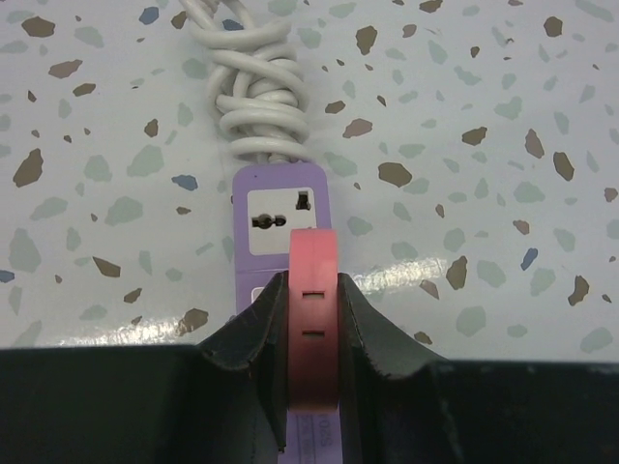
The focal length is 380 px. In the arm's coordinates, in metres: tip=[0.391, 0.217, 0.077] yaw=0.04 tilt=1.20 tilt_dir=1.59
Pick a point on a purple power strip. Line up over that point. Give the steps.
Purple power strip: pixel (312, 434)
Spot straight below the gripper: (313, 283)
Offset right in the picture: about 0.001 m
Offset up in the picture: about -0.060 m
Picture right, in the arm's axes = (cos(yaw), sin(yaw)) = (cos(0.04), sin(0.04)) = (0.999, 0.040)
Picture up, in the arm's axes = (-sin(yaw), cos(yaw)) = (-0.040, 0.999)
Move = offset right * picture right + offset up * picture up = 0.001 * (0.999, 0.040) + (-0.060) * (-0.040, 0.999) = (0.003, -0.060) m
Target = tip + move = (0.391, 0.217) + (0.003, -0.060) = (0.394, 0.157) m
Distance to move = sqrt(0.003^2 + (-0.060)^2) = 0.060 m
Lined up before moving (within 0.02 m)? 0.060 >= 0.02, so no
